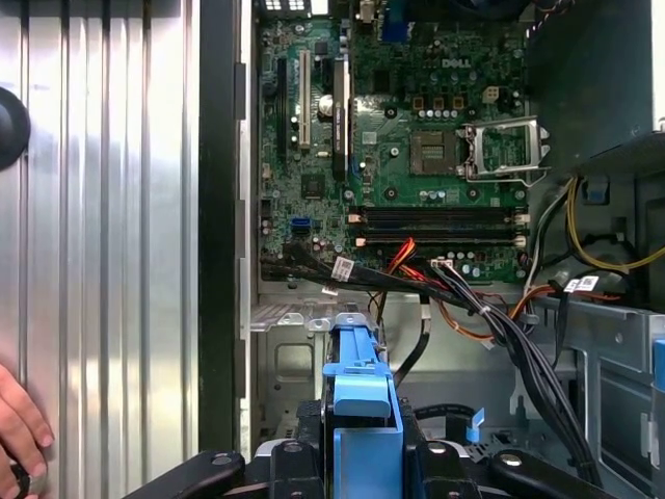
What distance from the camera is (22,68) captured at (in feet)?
1.300

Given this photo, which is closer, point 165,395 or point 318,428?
point 318,428

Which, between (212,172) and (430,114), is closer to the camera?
(212,172)

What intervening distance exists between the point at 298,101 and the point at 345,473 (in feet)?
1.069

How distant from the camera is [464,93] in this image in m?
0.376

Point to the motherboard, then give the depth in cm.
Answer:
(416,156), 37.5 cm

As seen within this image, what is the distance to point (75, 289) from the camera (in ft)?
1.286

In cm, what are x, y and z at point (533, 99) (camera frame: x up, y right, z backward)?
(14.0, 18.4, -37.1)

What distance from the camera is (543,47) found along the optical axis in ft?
1.160

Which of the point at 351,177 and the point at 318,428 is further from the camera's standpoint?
the point at 351,177

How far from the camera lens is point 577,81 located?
30.8 centimetres

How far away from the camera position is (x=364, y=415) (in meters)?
0.123

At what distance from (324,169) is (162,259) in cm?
17.5

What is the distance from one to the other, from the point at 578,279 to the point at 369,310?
15.8 centimetres

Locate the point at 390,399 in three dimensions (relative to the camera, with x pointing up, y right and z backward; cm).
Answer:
(-4.6, 1.9, -13.0)

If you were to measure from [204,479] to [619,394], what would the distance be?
265mm

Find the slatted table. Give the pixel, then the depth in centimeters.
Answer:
[105, 208], 39.2 centimeters

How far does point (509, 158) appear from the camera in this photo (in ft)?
1.221

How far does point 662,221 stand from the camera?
13.93 inches
